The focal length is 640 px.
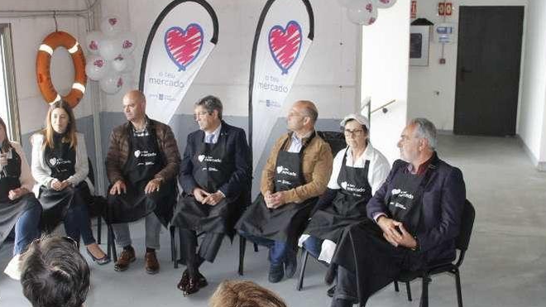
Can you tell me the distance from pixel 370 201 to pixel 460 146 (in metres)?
5.68

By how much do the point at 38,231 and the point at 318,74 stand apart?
95.8 inches

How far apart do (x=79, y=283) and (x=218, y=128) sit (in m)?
2.69

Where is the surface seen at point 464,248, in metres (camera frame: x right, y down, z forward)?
(1.01, 0.50, 3.38)

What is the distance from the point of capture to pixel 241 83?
531 cm

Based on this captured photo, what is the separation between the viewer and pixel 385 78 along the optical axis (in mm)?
6885

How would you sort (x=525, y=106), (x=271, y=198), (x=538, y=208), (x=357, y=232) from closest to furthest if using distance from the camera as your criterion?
(x=357, y=232), (x=271, y=198), (x=538, y=208), (x=525, y=106)

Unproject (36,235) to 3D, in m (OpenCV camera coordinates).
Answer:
(-1.54, 0.53, 4.08)

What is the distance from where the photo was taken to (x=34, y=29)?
4.91 meters

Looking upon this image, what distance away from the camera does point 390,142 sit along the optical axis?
706 centimetres

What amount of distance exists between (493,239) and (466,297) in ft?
4.05

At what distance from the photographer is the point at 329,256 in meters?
3.66

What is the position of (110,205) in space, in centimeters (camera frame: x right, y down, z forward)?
(-115, 37, 447)

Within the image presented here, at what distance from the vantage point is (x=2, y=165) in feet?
12.9

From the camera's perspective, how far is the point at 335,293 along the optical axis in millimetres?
3408

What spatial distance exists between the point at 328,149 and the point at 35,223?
1.96 m

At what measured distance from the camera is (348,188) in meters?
3.89

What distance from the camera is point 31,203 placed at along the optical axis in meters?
4.02

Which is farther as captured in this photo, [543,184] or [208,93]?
[543,184]

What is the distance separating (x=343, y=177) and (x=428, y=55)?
6247mm

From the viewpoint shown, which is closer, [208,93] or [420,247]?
[420,247]

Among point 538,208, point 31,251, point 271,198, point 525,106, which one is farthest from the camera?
point 525,106
